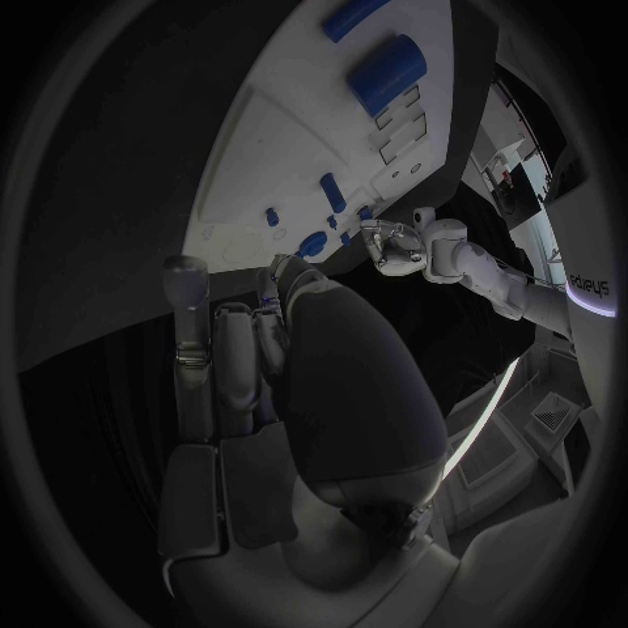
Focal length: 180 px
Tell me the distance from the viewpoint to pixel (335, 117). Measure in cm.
That's 12.4 centimetres.
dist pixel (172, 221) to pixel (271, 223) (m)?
0.111 metres
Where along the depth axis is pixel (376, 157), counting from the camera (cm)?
That's 19.5 centimetres.
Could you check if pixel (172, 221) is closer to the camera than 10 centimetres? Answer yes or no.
no
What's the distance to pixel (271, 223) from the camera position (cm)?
It's 18.3 centimetres away.
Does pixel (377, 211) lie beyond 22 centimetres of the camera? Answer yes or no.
yes
